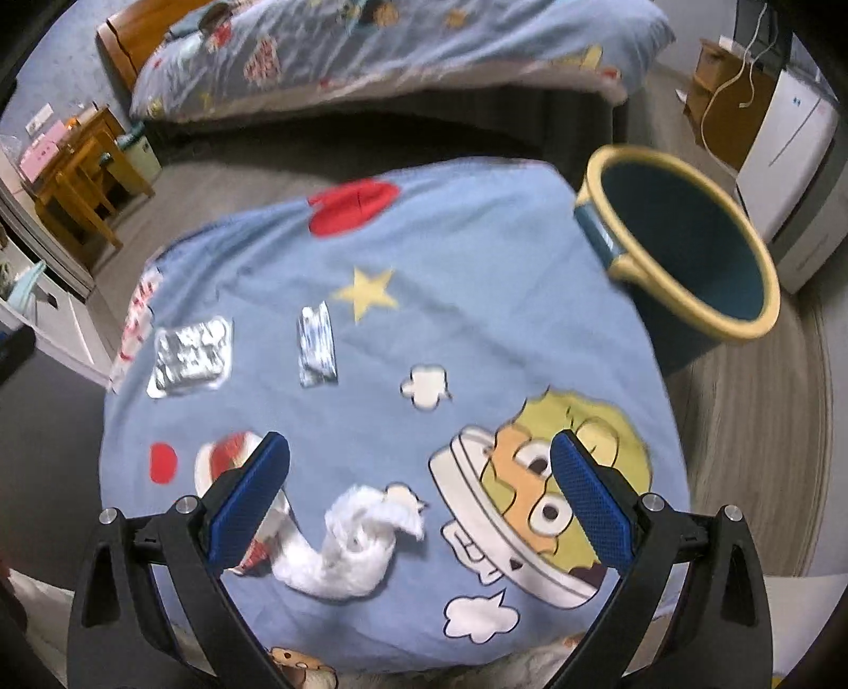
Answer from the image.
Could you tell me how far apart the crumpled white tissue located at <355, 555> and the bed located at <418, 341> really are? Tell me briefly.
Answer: Roughly 146 mm in a straight line.
